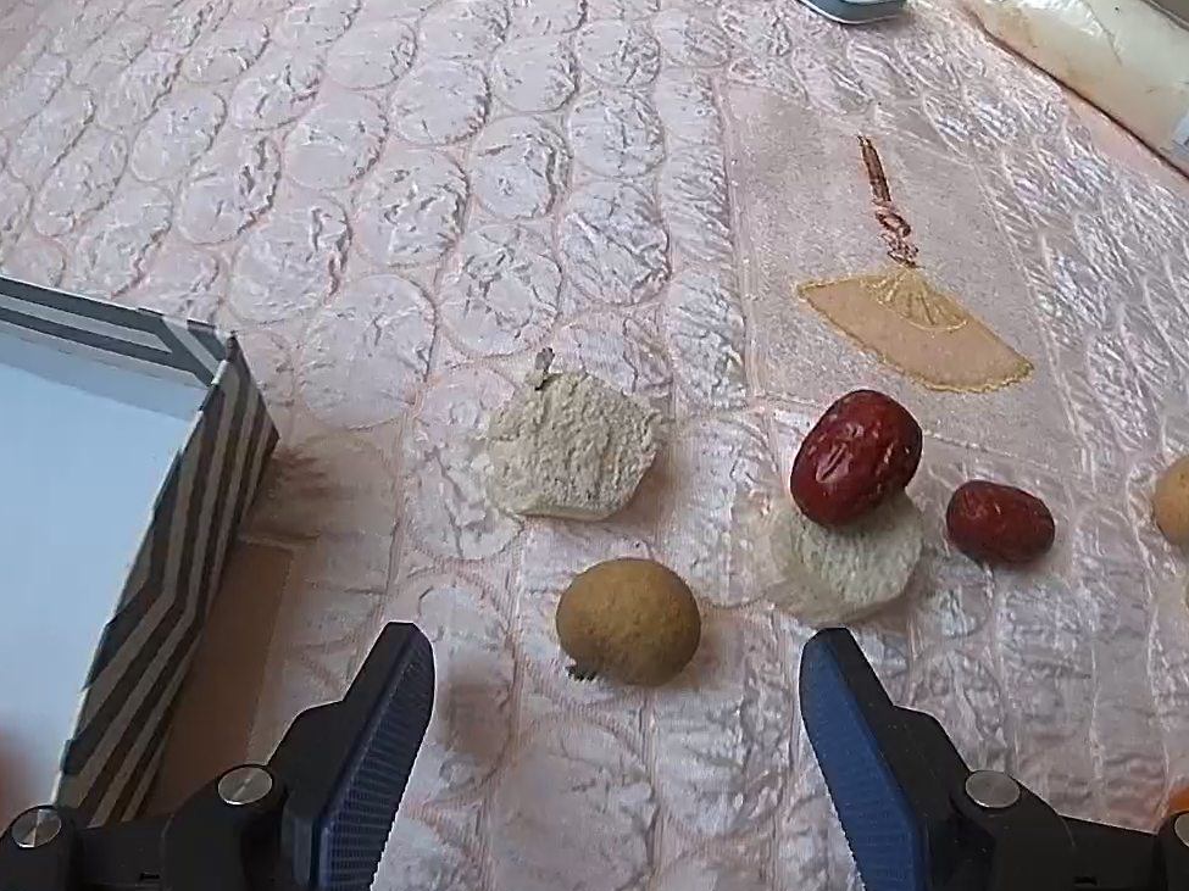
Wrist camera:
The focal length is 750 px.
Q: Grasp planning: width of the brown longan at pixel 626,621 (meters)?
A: That'd be about 0.025 m.
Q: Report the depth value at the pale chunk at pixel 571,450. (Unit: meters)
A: Looks like 0.142 m.
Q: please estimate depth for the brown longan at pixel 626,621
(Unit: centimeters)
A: Close to 12.4 cm.
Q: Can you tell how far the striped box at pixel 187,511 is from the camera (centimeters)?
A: It's about 10.8 cm away.
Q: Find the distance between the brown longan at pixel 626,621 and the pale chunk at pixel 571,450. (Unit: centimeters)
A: approx 3.5 cm
